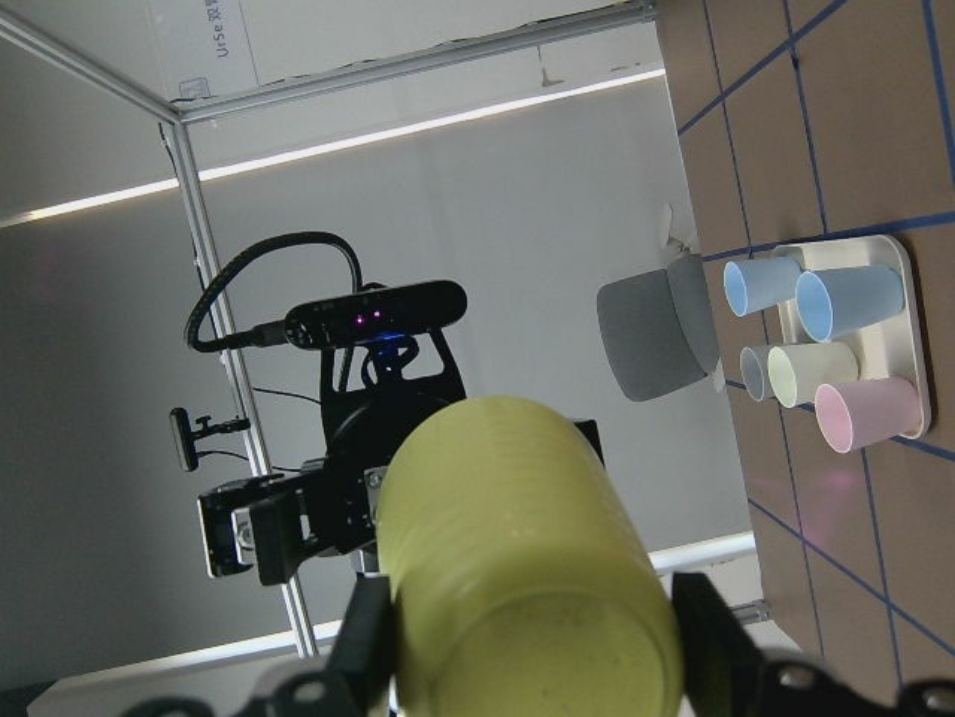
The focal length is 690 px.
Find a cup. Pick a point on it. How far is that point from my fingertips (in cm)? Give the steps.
Where the fingertips would meet: at (531, 608), depth ≈ 16.0 cm
Cup: at (860, 414), depth ≈ 71.6 cm
Forward = object depth − fingertip depth = 71.6 − 16.0 = 55.6 cm
Right of the fingertips ≈ 38.1 cm
Down from the fingertips ≈ 0.0 cm
Total distance = √(forward² + right² + down²) = √(55.6² + 38.1² + 0.0²) = 67.4 cm
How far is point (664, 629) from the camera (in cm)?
12.9
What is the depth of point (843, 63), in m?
0.732
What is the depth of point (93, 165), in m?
2.386
